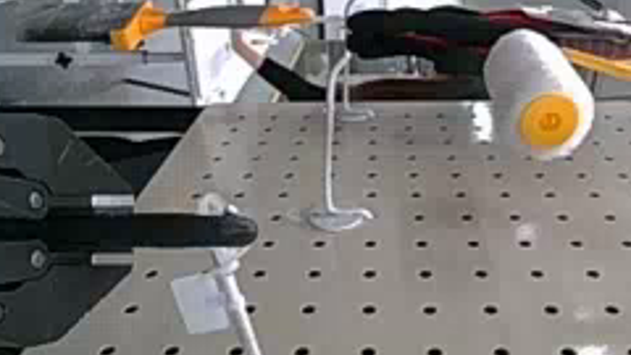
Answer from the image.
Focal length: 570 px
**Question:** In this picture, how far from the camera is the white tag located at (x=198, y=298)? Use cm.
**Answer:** 17.0 centimeters

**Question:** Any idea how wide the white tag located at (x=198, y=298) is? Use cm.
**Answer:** 1.3 centimeters

